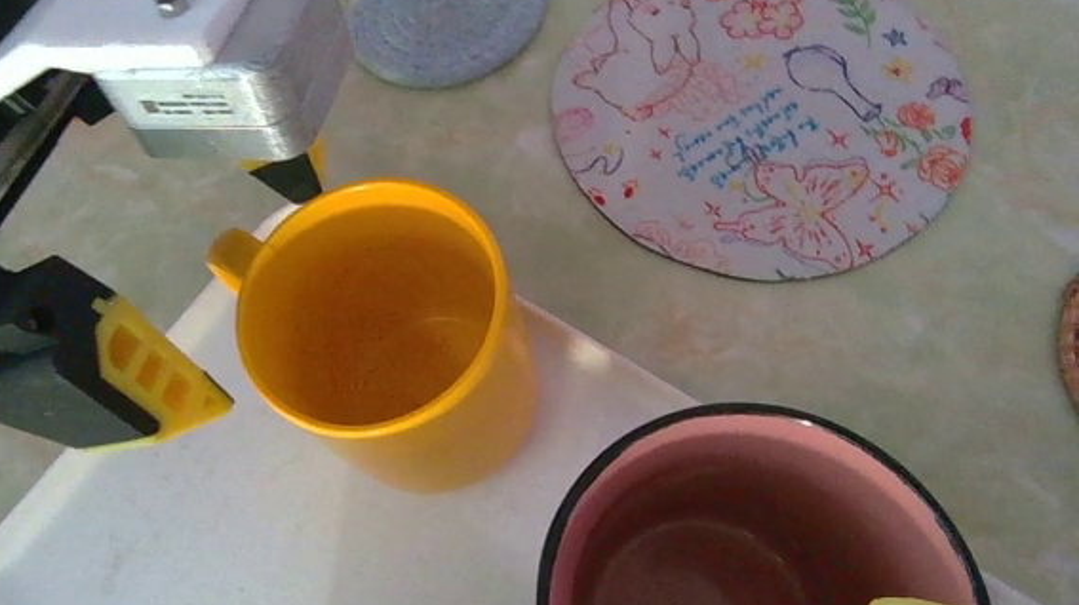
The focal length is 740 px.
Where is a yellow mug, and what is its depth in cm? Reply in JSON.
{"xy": [383, 341], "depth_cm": 30.6}
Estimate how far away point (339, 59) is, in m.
0.17
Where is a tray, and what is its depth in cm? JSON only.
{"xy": [273, 585], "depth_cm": 28.6}
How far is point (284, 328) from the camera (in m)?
0.24
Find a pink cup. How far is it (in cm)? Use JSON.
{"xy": [722, 550], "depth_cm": 25.5}
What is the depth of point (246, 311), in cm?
22.0
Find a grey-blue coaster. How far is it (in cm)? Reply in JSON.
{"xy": [451, 8], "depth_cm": 38.0}
